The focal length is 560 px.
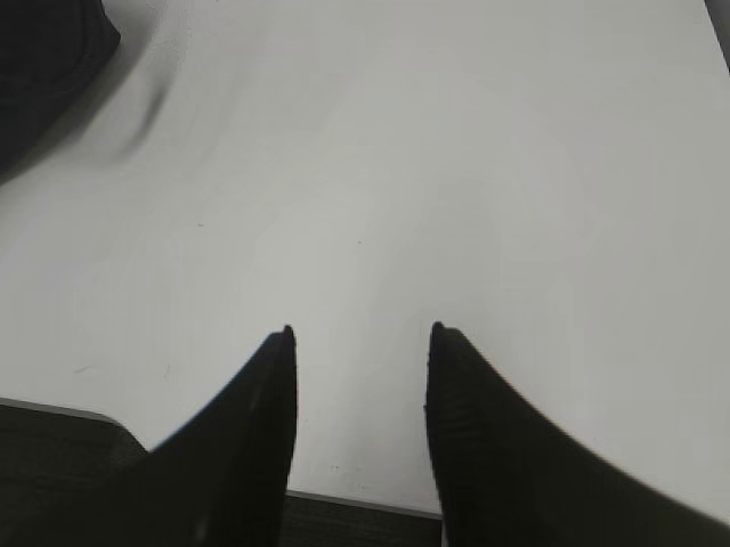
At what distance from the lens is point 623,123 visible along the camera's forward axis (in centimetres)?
47.7

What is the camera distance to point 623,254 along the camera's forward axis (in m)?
0.401

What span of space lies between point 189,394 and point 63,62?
0.754ft

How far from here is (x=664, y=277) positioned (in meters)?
0.392

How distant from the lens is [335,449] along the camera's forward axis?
31.7cm

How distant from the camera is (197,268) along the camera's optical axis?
37.9 centimetres

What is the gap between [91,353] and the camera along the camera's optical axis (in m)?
0.341

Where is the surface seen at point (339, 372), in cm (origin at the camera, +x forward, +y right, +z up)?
(34.3, -1.7, -7.3)

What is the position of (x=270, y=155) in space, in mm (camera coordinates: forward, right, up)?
(438, -76, 76)

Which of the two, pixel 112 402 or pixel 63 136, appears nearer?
pixel 112 402

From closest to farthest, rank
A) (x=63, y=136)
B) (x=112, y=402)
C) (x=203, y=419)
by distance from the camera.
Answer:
(x=203, y=419) < (x=112, y=402) < (x=63, y=136)

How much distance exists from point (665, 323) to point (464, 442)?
1.082 ft

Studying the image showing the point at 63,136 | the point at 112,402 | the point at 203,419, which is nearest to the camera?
the point at 203,419

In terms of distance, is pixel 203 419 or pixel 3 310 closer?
pixel 203 419

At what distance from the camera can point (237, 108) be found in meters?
0.464

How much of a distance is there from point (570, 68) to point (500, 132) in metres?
0.113

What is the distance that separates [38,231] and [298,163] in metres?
0.187

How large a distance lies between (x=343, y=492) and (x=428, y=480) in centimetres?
4.7

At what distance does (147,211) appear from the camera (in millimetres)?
402

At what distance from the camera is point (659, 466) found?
32.1cm

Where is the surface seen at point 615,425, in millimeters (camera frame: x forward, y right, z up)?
(333, 146, -102)

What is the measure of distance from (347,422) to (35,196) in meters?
0.277

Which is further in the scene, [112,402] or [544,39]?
[544,39]
